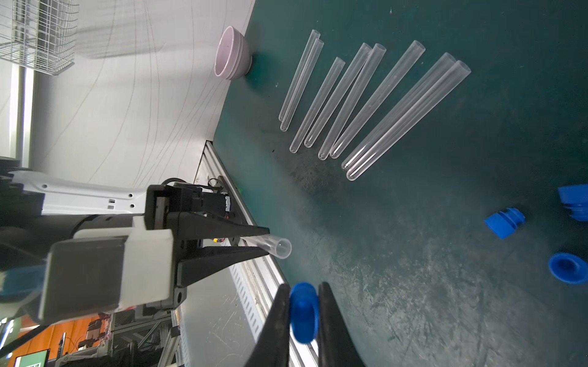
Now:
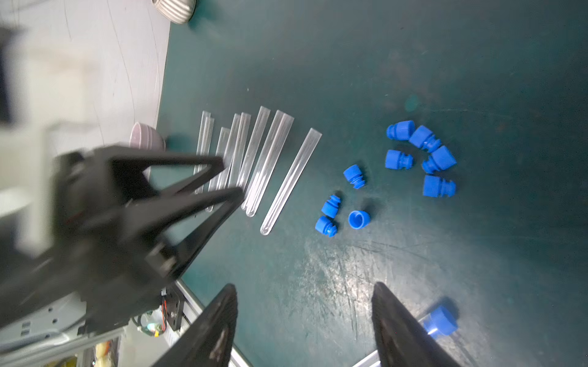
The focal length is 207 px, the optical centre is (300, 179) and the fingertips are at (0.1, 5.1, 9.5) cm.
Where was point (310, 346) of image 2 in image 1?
[392, 351]
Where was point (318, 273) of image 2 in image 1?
[436, 288]
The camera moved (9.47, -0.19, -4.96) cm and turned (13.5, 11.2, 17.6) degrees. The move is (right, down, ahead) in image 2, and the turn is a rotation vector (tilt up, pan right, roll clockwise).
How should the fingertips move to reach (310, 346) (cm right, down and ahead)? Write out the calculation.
Same point in image 1: (392, 351)
Lens distortion: small
Corrected for the turn = (392, 351) rotated by (-13.5, -11.2, -17.6) degrees = (423, 390)
Disparity in x = 423 - 310 = 113 px
Pixels from centre = 423 - 300 = 123 px
Depth = (focal length · move right - pixels from centre · move ahead) / disparity = (207 · 9.47 - 123 · (-4.96)) / 113 = (1960.29 - (-610.08)) / 113 = 2570.37 / 113 = 22.7 cm
Right of the camera ≈ 1.0 cm
Down from the camera ≈ 17.2 cm
Offset = (right, down, depth) - fingertips = (1.0, 17.2, 22.7) - (0.1, 5.1, 9.5) = (0.9, 12.1, 13.2) cm
If I closed now, would that point be between the fingertips? no
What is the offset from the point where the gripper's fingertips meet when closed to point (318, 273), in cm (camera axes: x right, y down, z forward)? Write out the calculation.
Same point in image 1: (436, 288)
Lens distortion: small
Corrected for the turn = (436, 288) rotated by (-13.5, -11.2, -17.6) degrees = (431, 296)
Disparity in x = 431 - 318 = 113 px
Pixels from centre = 431 - 300 = 131 px
Depth = (focal length · move right - pixels from centre · move ahead) / disparity = (207 · 9.47 - 131 · (-4.96)) / 113 = (1960.29 - (-649.76)) / 113 = 2610.05 / 113 = 23.1 cm
Right of the camera ≈ 2.0 cm
Down from the camera ≈ 9.9 cm
Offset = (right, down, depth) - fingertips = (2.0, 9.9, 23.1) - (0.1, 5.1, 9.5) = (1.9, 4.8, 13.6) cm
If I closed now, would that point be between the fingertips? no
